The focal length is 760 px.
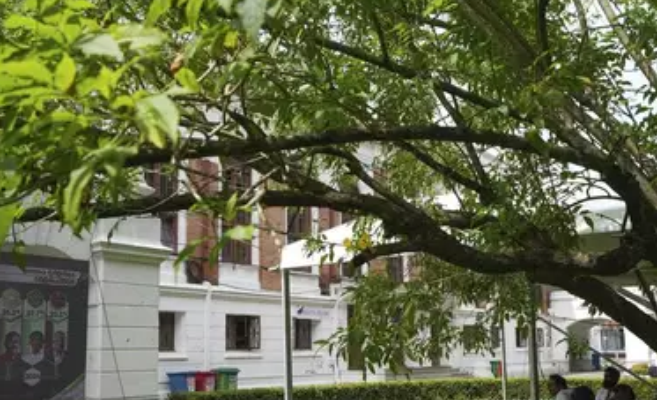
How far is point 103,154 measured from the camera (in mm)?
1533

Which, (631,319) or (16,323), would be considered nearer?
(631,319)

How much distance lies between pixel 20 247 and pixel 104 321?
1079cm

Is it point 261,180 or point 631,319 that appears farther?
point 631,319

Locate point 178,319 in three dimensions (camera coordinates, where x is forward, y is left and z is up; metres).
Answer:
(20.23, 4.06, -3.25)

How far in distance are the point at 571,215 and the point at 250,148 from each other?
2991 millimetres

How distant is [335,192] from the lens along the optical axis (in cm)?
339

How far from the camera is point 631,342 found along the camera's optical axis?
32736 millimetres

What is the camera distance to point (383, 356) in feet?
16.2

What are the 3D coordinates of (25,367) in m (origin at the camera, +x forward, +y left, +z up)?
(10.28, 4.23, -2.33)

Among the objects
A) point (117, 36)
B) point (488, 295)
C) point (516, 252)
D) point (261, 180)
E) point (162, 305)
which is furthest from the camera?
point (162, 305)

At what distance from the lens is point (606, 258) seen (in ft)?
12.3

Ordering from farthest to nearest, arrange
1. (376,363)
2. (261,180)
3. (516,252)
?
(376,363) → (516,252) → (261,180)

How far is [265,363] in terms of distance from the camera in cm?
2241

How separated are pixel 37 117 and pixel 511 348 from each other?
114 feet

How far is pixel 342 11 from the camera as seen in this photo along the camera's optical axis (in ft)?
14.6

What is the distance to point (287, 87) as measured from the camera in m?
4.05

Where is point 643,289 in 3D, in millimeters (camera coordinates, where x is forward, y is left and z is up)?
(5625, -2308, -664)

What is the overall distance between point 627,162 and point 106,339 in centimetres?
1029

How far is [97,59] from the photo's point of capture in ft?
5.88

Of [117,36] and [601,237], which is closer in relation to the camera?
[117,36]

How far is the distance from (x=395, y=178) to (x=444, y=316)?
2191mm

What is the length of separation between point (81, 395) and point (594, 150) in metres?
9.24
